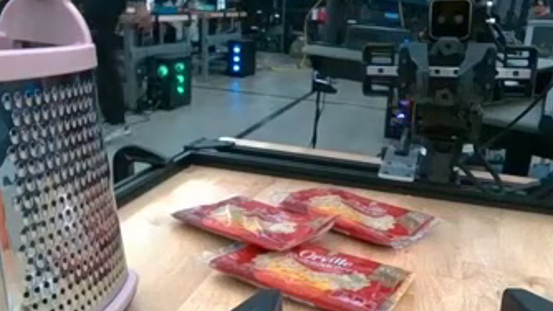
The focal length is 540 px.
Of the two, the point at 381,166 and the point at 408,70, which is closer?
the point at 408,70

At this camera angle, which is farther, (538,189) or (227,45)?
(227,45)

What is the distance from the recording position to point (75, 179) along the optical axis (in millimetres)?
365

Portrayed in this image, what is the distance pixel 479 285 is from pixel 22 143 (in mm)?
403

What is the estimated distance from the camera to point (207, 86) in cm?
544.2

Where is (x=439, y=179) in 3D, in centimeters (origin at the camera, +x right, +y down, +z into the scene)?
(23.1, 3.3, 73.8)

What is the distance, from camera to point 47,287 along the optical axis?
13.51 inches

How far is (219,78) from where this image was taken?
5.500m

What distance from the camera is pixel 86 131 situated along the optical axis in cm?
37.5

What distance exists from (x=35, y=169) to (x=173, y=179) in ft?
1.394

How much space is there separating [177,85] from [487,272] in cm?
467.9

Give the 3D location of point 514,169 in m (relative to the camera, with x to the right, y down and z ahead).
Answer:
(0.463, 0.026, 1.002)

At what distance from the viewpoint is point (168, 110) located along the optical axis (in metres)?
4.982

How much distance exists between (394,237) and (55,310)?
0.354 m

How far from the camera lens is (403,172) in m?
0.763

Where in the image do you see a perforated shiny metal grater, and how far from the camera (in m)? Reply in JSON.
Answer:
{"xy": [2, 194], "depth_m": 0.316}

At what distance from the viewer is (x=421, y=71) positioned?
540mm

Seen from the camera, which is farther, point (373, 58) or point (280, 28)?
point (280, 28)
